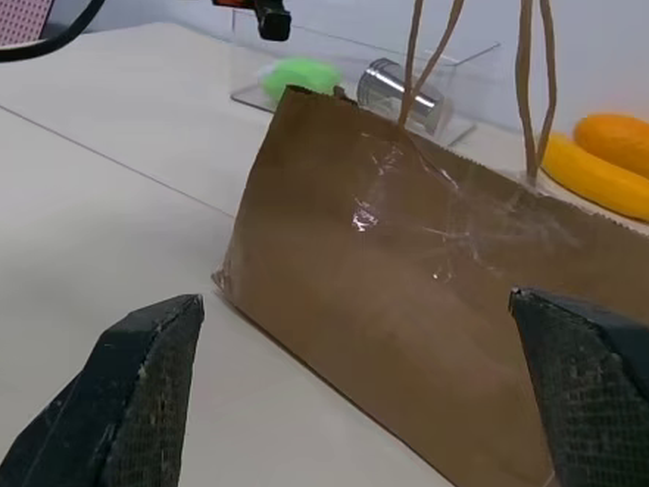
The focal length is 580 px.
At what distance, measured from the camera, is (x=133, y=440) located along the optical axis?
0.065 m

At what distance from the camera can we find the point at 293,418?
273mm

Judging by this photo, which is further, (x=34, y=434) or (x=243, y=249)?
(x=243, y=249)

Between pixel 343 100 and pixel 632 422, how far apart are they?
0.238 metres

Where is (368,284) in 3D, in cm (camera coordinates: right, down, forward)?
(2.0, 1.9, 27.4)

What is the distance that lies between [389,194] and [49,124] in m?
0.381

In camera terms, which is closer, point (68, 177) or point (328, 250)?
point (328, 250)

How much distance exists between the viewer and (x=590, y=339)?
7.8 centimetres

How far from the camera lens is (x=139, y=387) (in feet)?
0.222

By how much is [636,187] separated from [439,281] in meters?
0.364

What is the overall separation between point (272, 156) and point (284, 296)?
7.3 centimetres

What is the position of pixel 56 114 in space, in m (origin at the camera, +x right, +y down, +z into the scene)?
(-0.253, -0.123, 0.539)

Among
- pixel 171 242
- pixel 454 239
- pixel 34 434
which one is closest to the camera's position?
pixel 34 434

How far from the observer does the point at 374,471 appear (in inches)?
10.03

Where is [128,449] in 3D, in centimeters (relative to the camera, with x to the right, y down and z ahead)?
(-2.2, 2.3, 6.4)

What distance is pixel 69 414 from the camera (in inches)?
2.49

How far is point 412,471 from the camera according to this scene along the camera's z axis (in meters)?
0.258

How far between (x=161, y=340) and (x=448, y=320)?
0.629 feet

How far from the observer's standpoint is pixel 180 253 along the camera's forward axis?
373mm

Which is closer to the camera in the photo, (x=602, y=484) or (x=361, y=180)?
(x=602, y=484)

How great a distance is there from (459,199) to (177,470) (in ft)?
0.652

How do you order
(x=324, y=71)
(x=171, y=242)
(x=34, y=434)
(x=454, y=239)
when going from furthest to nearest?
(x=324, y=71) > (x=171, y=242) > (x=454, y=239) > (x=34, y=434)

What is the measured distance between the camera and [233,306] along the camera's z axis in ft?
1.100
